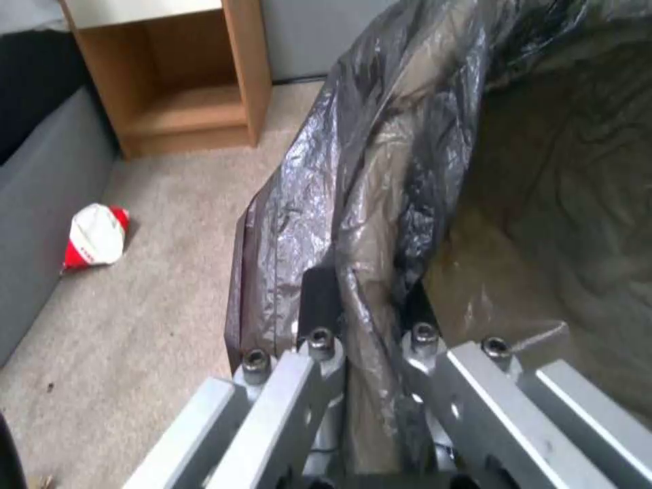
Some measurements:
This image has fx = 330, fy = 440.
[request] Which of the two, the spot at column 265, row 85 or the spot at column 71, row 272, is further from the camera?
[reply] spot at column 265, row 85
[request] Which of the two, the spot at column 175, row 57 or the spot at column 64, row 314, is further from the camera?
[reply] spot at column 175, row 57
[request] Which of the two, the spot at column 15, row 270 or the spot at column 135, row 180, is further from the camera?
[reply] spot at column 135, row 180
